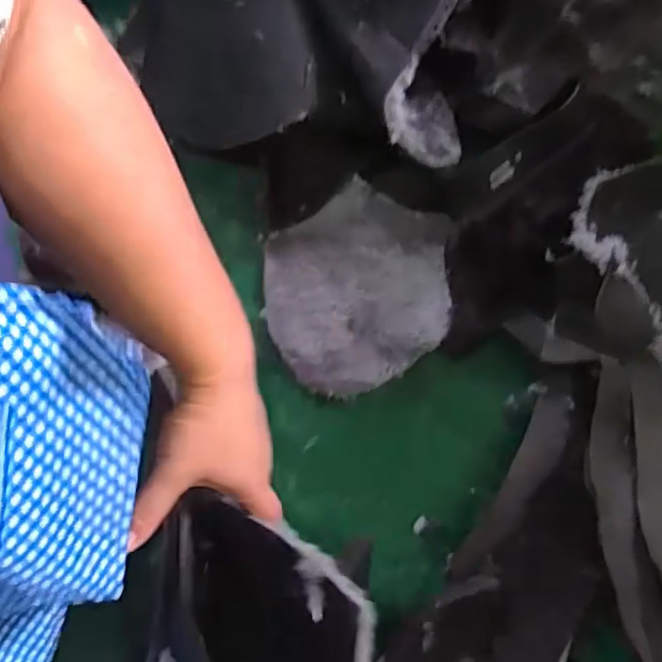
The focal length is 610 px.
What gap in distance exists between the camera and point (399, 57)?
1.486ft

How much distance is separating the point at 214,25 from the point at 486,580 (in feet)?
1.68

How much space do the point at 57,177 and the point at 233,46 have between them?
305 millimetres

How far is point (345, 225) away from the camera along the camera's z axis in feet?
1.85

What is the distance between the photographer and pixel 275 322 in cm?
54.7

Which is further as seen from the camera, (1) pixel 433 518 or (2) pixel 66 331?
(1) pixel 433 518

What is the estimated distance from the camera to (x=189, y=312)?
317 mm

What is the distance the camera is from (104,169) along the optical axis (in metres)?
0.28

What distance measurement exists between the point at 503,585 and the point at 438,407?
0.514 ft

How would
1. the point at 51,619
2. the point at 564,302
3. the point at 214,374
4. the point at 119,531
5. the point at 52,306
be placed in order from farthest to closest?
the point at 564,302
the point at 51,619
the point at 214,374
the point at 119,531
the point at 52,306

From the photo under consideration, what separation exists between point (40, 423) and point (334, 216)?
0.36m

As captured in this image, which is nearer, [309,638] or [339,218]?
[309,638]

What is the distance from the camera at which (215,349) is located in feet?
1.07

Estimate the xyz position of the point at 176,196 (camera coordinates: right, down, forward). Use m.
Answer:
(-0.078, -0.068, 0.310)

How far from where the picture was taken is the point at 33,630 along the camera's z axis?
377mm

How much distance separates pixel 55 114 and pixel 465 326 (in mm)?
368

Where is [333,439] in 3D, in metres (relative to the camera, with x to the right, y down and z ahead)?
(0.003, 0.099, 0.556)

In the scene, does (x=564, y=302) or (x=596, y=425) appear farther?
(x=564, y=302)

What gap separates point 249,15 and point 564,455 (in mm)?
452

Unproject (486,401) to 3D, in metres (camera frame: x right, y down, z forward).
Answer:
(0.141, 0.064, 0.554)

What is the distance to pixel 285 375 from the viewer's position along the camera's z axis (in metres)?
0.54

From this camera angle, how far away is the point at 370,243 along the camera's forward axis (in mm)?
562

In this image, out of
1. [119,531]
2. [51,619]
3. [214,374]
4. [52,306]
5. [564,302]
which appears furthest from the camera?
[564,302]
